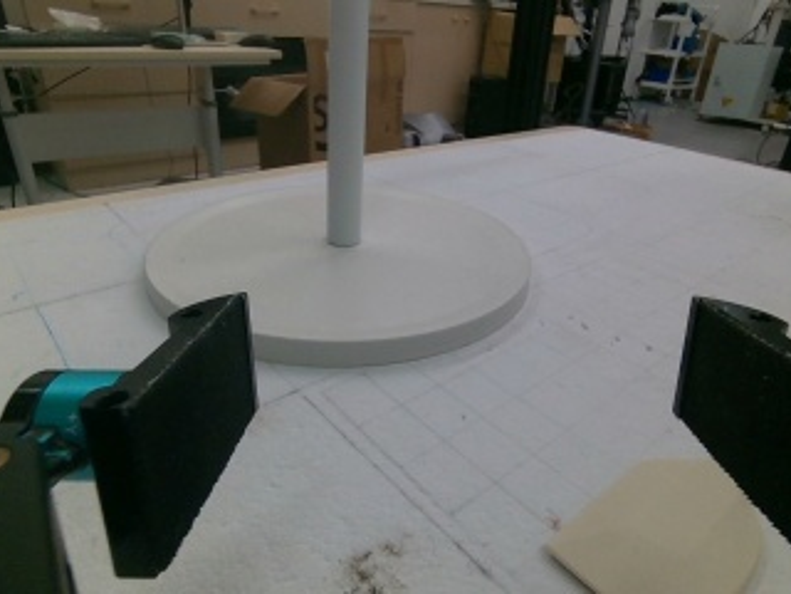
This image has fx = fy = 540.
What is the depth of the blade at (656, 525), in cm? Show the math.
Physical size ≈ 6.2 cm
Opposite edges: (562, 525), (762, 525)
Size in the image = 762 - 562 = 200 px
Distance from the camera = focal length × physical size / size in the image = 540 × 6.2 / 200 = 16.7 cm
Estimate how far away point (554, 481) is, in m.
0.17
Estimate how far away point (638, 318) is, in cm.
27.2
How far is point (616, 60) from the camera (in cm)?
410.2
